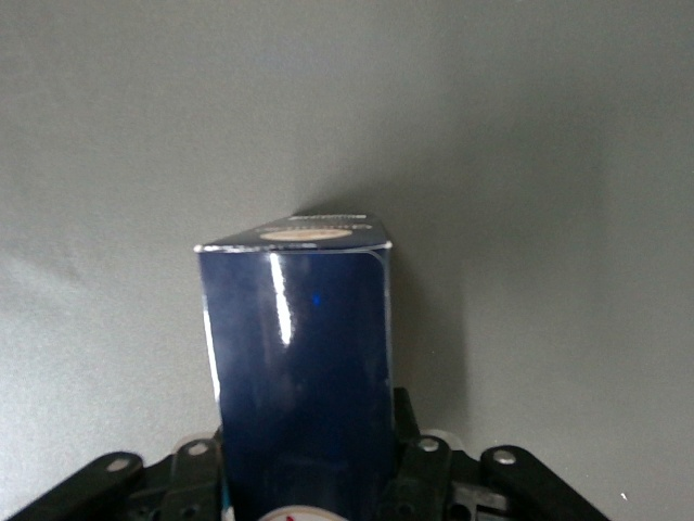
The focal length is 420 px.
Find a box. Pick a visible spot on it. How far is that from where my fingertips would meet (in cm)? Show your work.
Where the fingertips would meet: pixel (319, 401), depth ≈ 16.3 cm
Box: pixel (297, 301), depth ≈ 9.4 cm
Forward = object depth − fingertip depth = 9.4 − 16.3 = -6.9 cm
Right of the fingertips ≈ 0.0 cm
Down from the fingertips ≈ -4.5 cm
Distance = √(forward² + right² + down²) = √((-6.9)² + 0.0² + (-4.5)²) = 8.2 cm
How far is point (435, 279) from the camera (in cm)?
21.1
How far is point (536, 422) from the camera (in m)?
0.222
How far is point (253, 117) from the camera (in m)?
0.201
